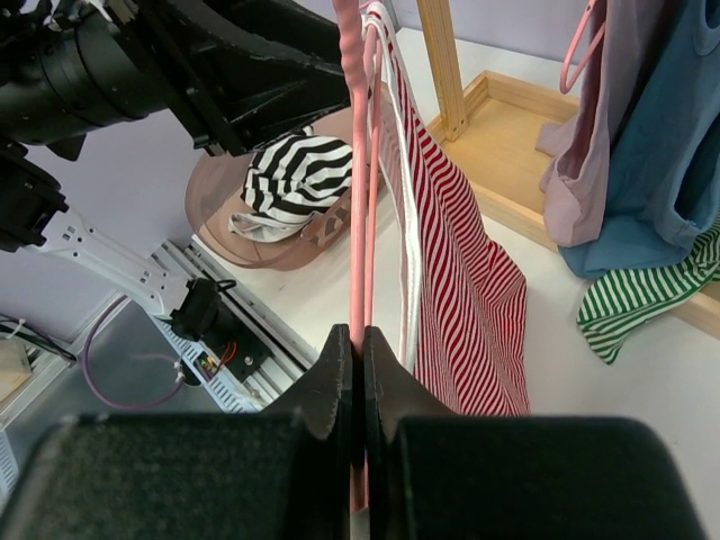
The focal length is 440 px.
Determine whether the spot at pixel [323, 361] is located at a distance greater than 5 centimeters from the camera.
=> Yes
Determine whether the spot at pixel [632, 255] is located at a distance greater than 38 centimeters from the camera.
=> Yes
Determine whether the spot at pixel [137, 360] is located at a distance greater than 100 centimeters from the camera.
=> No
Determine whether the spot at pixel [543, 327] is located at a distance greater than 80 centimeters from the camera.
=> No
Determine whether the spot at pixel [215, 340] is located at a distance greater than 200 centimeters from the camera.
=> No
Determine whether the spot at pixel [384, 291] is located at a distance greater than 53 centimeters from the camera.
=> Yes
